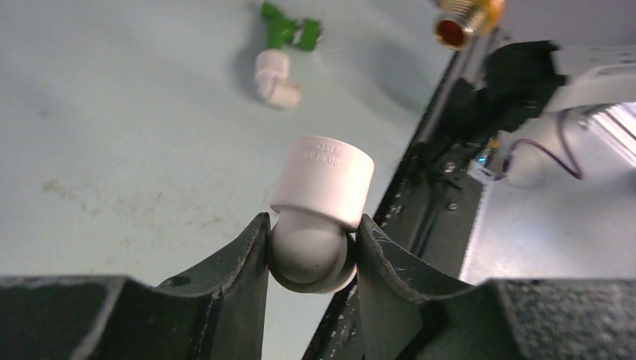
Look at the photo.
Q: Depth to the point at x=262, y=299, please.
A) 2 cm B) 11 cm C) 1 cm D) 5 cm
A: B
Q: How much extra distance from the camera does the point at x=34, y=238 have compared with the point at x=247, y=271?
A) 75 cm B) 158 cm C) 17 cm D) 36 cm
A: C
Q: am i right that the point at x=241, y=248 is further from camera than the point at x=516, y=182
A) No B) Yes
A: A
